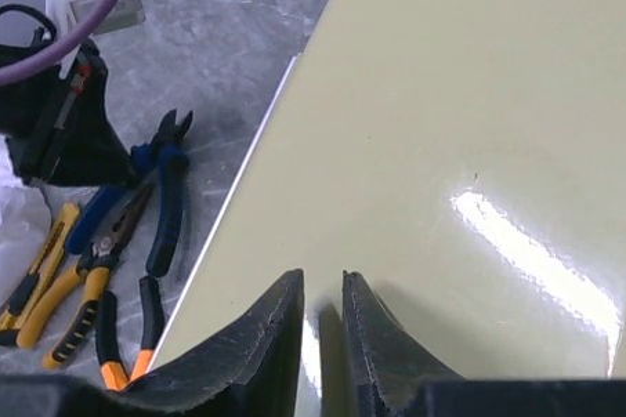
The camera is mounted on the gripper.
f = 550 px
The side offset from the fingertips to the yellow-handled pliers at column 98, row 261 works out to 19 centimetres left.
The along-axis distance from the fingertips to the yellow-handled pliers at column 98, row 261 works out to 17 centimetres.
